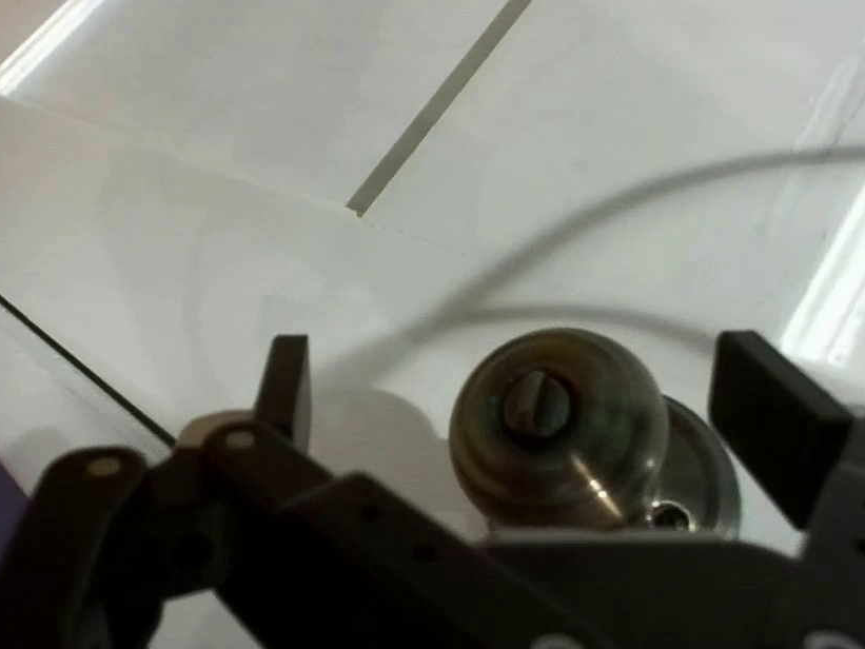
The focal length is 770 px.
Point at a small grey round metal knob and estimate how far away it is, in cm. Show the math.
Pixel: (535, 408)
Opposite edges: (504, 422), (568, 390)
Apparent span = √((568 − 504)² + (422 − 390)²) = 72 px
Actual span ≈ 1.7 cm
Distance from the camera = focal length × actual span ÷ apparent span = 770 × 1.7 ÷ 72 = 18.2 cm
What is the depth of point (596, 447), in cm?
17.0
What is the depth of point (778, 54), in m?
0.29
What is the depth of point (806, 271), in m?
0.23
